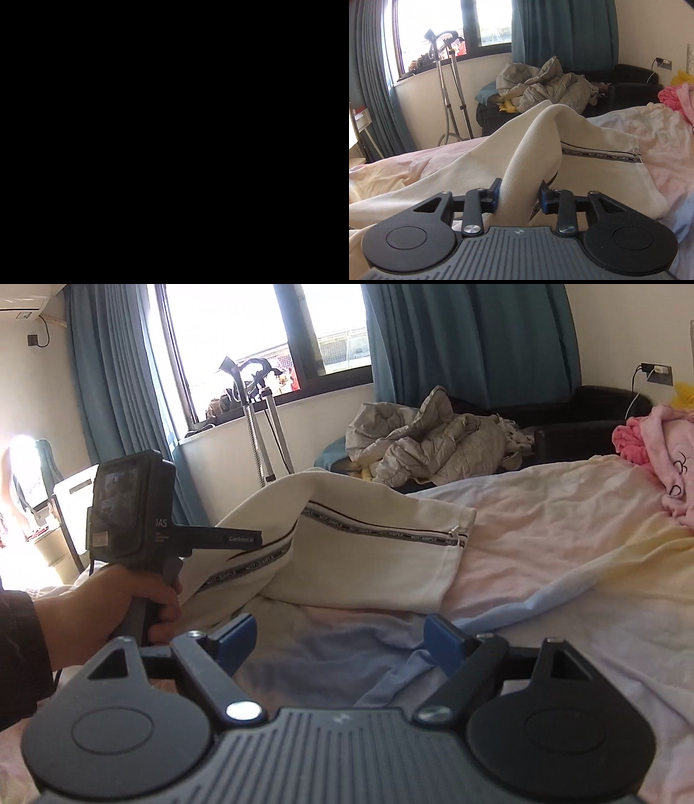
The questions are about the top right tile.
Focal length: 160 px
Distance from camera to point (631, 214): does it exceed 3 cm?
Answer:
Yes
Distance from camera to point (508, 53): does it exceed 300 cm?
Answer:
No
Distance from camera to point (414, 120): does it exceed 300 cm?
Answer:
No
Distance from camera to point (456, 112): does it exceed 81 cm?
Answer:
Yes
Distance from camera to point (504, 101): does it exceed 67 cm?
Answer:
Yes
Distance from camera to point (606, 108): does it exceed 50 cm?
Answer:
Yes
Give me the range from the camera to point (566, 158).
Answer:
30.8 cm
